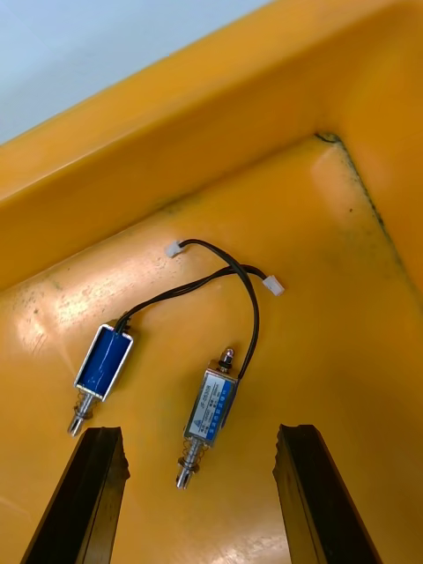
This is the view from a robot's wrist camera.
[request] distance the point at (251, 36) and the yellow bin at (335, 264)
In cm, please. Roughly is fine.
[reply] Somewhere around 10cm.
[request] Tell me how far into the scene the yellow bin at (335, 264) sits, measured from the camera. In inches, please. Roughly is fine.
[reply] 6in from the camera.
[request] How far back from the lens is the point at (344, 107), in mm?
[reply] Its depth is about 133mm.
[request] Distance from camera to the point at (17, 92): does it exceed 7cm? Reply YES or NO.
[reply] YES
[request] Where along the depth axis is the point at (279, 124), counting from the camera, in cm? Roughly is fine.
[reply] It's about 13cm away.
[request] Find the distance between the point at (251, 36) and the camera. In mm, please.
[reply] That's 86mm.
